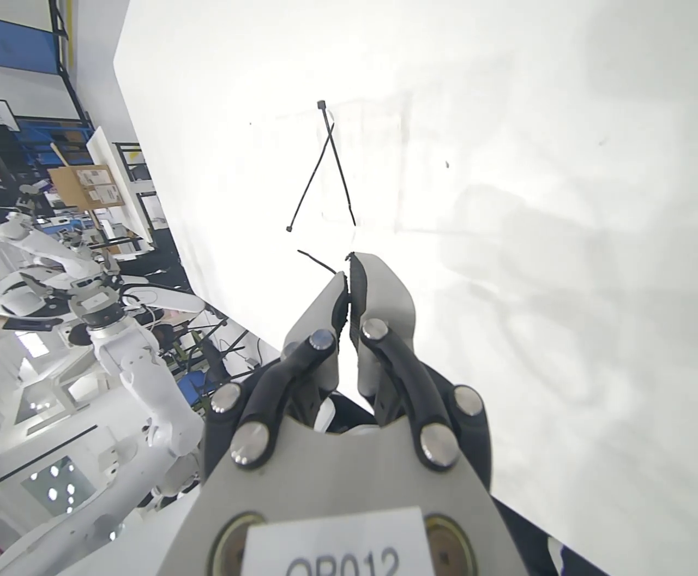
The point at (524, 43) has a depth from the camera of 0.12 metres.
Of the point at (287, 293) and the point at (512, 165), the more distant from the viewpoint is the point at (287, 293).
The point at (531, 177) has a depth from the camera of 0.13 metres.
